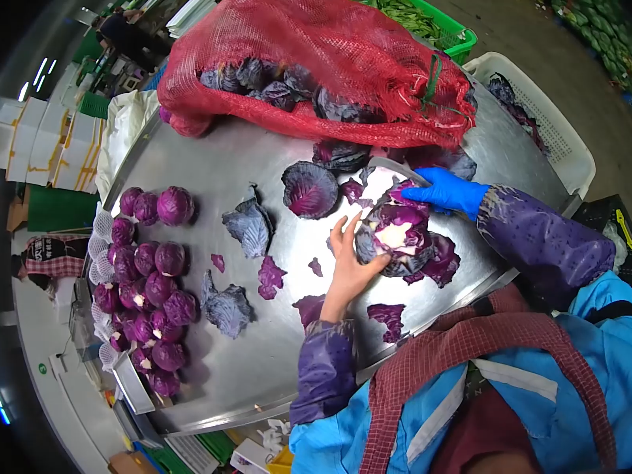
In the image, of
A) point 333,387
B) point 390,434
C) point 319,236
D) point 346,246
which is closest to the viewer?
point 390,434

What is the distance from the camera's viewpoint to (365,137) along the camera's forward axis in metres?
0.375

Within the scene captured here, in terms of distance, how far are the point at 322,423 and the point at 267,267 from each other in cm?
36.3

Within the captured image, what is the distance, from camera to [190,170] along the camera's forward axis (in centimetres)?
66.4

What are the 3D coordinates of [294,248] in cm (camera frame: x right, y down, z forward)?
(-4.5, 2.4, 51.8)

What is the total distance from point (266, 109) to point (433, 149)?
326 mm

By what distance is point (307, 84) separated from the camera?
0.434m

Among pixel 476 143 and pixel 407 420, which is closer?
pixel 407 420

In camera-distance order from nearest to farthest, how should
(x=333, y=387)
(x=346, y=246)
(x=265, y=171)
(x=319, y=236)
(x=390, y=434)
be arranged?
1. (x=390, y=434)
2. (x=333, y=387)
3. (x=346, y=246)
4. (x=319, y=236)
5. (x=265, y=171)

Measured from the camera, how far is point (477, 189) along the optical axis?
0.281 meters

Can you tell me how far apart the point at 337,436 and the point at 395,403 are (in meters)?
0.075

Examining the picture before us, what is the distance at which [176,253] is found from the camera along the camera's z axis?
1.938ft

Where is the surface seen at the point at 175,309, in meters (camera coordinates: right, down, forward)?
(-0.369, 0.183, 0.540)

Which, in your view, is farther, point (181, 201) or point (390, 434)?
point (181, 201)

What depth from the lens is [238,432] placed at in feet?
4.439

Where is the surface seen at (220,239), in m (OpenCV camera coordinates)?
(-0.245, 0.005, 0.593)

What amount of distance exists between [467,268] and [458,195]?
179 millimetres

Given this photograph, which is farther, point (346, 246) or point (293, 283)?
point (293, 283)

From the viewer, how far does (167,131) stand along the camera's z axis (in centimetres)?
72.9

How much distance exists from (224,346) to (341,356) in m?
0.394

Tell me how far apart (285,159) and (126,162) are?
2.661 feet

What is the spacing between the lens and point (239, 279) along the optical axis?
1.868 feet

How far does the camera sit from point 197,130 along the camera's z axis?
60.3 cm
